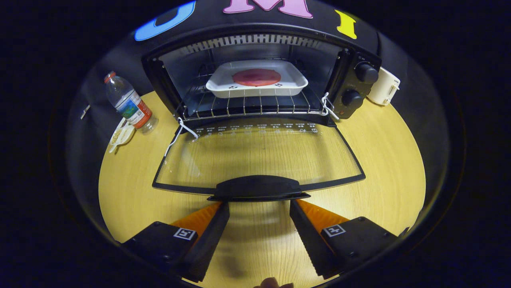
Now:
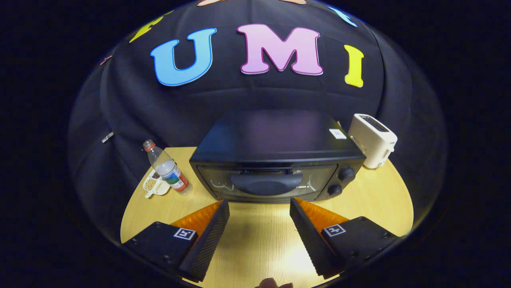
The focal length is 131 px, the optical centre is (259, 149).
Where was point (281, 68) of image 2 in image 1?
[267, 8]
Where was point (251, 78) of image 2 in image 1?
[234, 16]
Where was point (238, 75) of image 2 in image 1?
[220, 15]
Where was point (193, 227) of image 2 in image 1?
on the gripper
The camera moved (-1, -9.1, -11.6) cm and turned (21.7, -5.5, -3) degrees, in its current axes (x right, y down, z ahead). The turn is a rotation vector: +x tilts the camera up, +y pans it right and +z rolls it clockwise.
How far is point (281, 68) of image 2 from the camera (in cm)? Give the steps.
Same point in image 1: (267, 8)
Lens distortion: too large to triangulate
Depth ≈ 46.6 cm
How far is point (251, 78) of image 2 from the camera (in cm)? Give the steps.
Same point in image 1: (234, 16)
Lens distortion: too large to triangulate
Depth ≈ 49.3 cm
